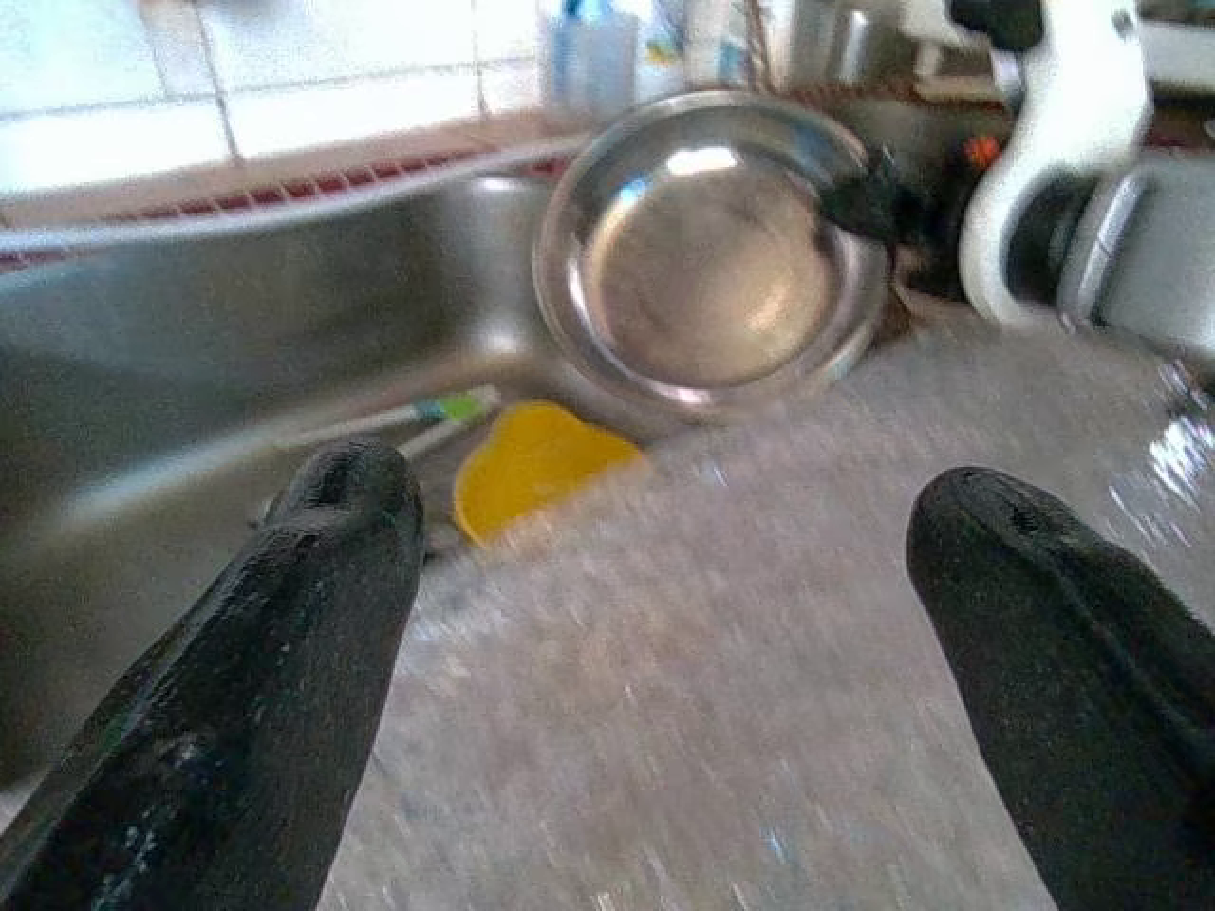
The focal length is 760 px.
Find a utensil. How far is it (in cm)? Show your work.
Pixel: (697, 289)
Edge pixels: (672, 100), (743, 407)
Span in the image = sqrt((743 - 672)^2 + (407 - 100)^2) = 315 px
True span ≈ 15.1 cm
Distance = focal length * true span / span in the image = 760 * 15.1 / 315 = 36.4 cm
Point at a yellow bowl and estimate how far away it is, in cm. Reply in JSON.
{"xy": [542, 454], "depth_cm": 40.7}
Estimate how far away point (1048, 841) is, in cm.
7.3
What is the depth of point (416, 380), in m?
0.524
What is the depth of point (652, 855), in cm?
13.6
